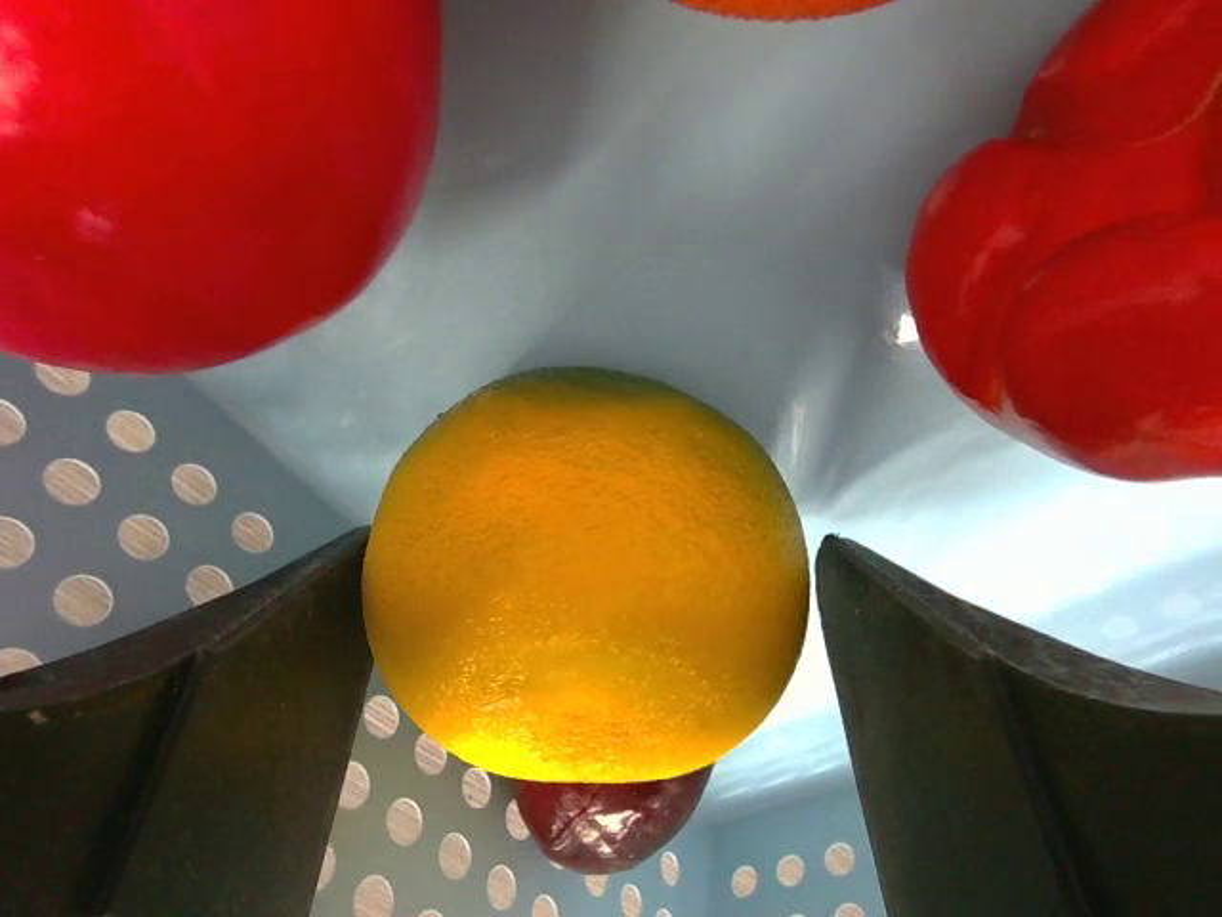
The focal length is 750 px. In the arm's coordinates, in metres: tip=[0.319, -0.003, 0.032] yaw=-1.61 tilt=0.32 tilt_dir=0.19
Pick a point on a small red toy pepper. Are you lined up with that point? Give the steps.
Small red toy pepper: at (1066, 253)
Where the gripper would land: (600, 547)
Error right in the image ≈ 0.055 m
Error up in the image ≈ 0.071 m
Image right, in the arm's axes = (cos(yaw), sin(yaw)) = (cos(-1.61), sin(-1.61)) = (-0.039, -0.999)
Image up, in the arm's axes = (-sin(yaw), cos(yaw)) = (0.999, -0.039)
Move = error right * image right + error up * image up = 0.055 * (-0.039, -0.999) + 0.071 * (0.999, -0.039) = (0.069, -0.058) m
New position = tip + move = (0.319, -0.003) + (0.069, -0.058) = (0.388, -0.061) m
Length of the move = sqrt(0.069^2 + (-0.058)^2) = 0.090 m
Lined up (within 0.02 m)? 0.090 >= 0.02, so no
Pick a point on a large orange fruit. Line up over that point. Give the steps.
Large orange fruit: at (587, 572)
Where the gripper would land: (600, 547)
Error right in the image ≈ 0.001 m
Error up in the image ≈ 0.019 m, after correcting for the viewing angle (in raw pixels, the point is below the landing spot)
Image right, in the arm's axes = (cos(yaw), sin(yaw)) = (cos(-1.61), sin(-1.61)) = (-0.039, -0.999)
Image up, in the arm's axes = (-sin(yaw), cos(yaw)) = (0.999, -0.039)
Move = error right * image right + error up * image up = 0.001 * (-0.039, -0.999) + 0.019 * (0.999, -0.039) = (0.019, -0.002) m
New position = tip + move = (0.319, -0.003) + (0.019, -0.002) = (0.338, -0.005) m
Length of the move = sqrt(0.019^2 + (-0.002)^2) = 0.019 m
Lined up before the move (within 0.02 m)? 0.019 < 0.02, so yes
